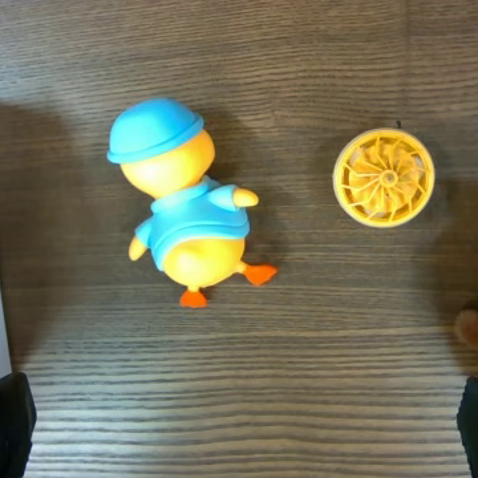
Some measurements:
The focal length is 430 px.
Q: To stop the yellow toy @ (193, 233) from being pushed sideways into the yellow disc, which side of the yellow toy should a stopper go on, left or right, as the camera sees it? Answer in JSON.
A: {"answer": "right"}
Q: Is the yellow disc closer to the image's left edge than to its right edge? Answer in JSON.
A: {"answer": "no"}
